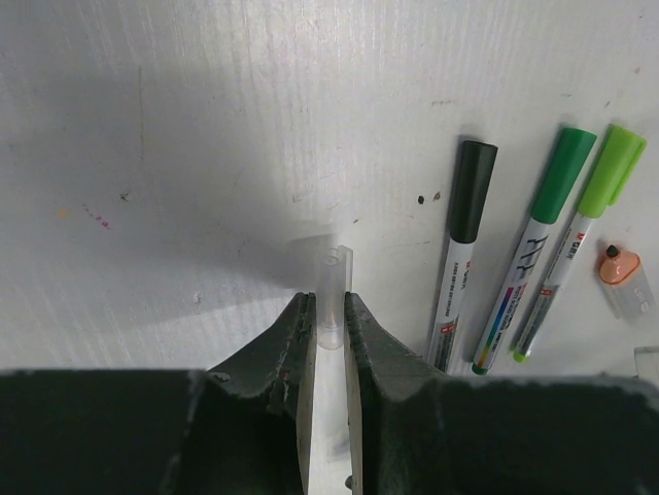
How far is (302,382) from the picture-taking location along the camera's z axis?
3.27 inches

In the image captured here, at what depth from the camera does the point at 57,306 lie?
0.401 feet

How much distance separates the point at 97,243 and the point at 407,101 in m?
0.105

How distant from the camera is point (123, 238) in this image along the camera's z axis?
11.9 centimetres

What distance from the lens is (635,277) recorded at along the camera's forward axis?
0.770 ft

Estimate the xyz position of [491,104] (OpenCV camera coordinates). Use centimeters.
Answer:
(5.9, -5.3, 14.5)

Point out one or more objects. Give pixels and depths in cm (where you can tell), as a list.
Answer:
- white worktop (206,124): 11.2 cm
- short clear tube (332,281)

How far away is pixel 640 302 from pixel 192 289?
27.3 centimetres

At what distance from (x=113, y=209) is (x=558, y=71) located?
0.161 meters

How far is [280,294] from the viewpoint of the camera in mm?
154

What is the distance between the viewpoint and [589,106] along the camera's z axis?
165 millimetres

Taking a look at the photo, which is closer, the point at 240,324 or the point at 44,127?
the point at 44,127

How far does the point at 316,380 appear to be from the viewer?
0.619 ft

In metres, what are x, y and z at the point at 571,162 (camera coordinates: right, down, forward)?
(0.099, -0.037, 0.164)

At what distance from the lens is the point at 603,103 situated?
0.167 m

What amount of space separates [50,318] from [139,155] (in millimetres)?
60

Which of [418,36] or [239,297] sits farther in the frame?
[239,297]

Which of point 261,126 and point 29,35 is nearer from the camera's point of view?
point 29,35
